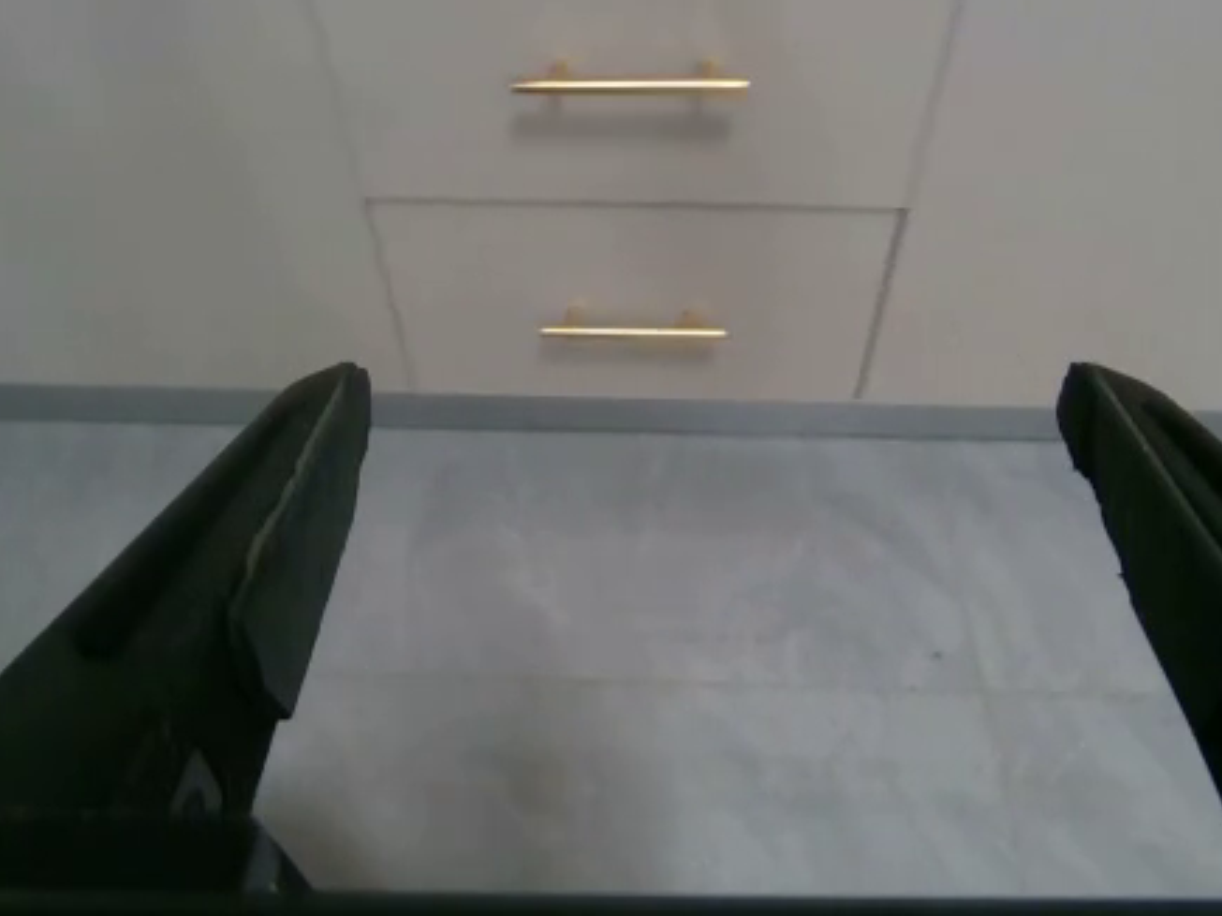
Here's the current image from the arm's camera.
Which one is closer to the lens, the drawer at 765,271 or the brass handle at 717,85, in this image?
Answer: The brass handle
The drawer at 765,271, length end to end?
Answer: Approx. 16 in
